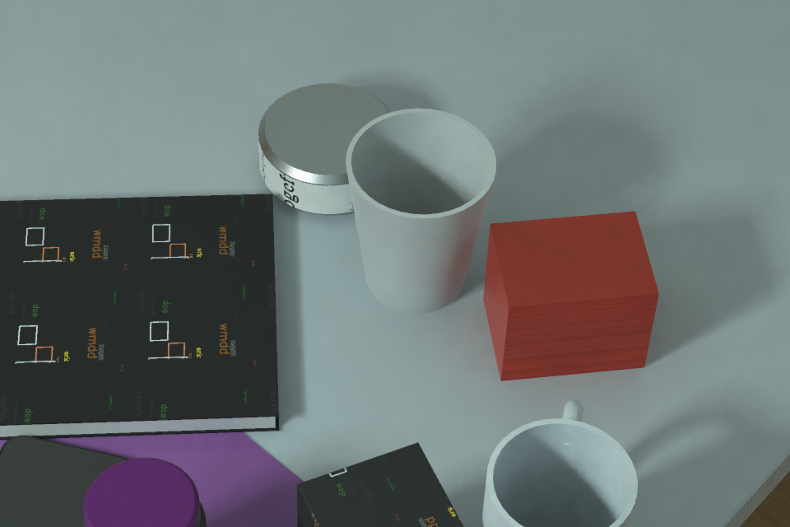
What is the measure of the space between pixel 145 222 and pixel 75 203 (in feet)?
0.147

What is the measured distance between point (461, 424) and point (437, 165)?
15.3cm

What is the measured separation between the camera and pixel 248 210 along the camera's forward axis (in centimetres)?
119.6

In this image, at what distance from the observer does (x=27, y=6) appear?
4.358ft

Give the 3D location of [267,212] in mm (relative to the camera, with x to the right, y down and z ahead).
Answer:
(-76, -30, 1195)

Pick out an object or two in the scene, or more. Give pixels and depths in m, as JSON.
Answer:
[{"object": "block", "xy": [569, 296], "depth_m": 1.094}, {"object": "can", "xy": [313, 145], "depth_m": 1.205}]

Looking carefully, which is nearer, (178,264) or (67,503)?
(67,503)

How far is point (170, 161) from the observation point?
1.241 metres

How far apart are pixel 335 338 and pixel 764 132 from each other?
12.45 inches

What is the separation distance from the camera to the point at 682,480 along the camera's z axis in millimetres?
1097

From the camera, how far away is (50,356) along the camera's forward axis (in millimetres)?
1122

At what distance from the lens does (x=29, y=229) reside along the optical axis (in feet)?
3.877

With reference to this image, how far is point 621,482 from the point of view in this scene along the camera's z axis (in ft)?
3.259

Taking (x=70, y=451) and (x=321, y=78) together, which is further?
(x=321, y=78)

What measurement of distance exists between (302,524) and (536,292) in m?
0.188

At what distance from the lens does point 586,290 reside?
1.097 meters

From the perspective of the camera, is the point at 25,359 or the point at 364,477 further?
the point at 25,359

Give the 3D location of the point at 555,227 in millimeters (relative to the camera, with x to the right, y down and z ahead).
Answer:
(89, -20, 1126)
